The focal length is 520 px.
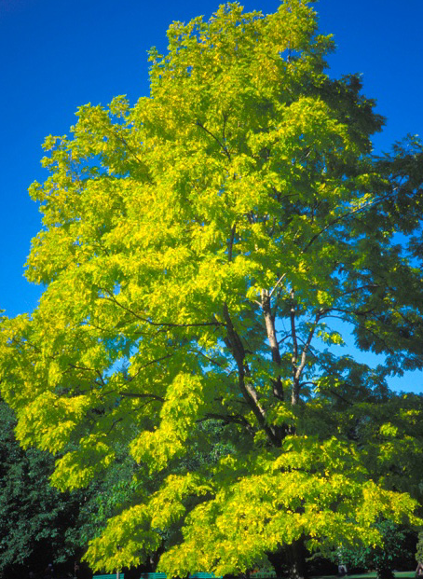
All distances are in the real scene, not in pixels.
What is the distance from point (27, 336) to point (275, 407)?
4548 mm

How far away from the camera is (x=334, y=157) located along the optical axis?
39.7 ft

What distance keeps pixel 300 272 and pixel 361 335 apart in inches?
146

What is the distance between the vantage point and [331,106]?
11895mm

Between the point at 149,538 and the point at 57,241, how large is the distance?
18.4ft

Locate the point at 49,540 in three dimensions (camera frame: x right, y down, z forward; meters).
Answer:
(-7.25, 11.25, 23.31)

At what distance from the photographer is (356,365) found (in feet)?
39.1

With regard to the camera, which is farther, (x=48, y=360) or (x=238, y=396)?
(x=238, y=396)

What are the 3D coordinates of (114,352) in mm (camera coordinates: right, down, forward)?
(-1585, 1032, 8506)

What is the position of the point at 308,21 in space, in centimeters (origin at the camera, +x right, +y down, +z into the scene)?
(212, -582, 1148)

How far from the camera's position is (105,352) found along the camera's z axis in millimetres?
8351

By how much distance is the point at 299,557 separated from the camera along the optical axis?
966 cm

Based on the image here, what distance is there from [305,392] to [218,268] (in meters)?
5.96

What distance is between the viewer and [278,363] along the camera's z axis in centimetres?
1119

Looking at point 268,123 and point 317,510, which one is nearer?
point 317,510

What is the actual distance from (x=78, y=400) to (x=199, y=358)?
218 cm

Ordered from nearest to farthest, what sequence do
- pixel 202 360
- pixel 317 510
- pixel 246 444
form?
pixel 317 510
pixel 202 360
pixel 246 444

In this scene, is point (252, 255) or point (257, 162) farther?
point (257, 162)

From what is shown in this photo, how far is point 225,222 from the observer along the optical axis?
27.5 feet

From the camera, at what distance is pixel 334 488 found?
7583 mm

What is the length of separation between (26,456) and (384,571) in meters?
19.7

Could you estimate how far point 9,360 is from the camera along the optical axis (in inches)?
340

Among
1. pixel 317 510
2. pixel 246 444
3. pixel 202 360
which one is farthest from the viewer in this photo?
pixel 246 444
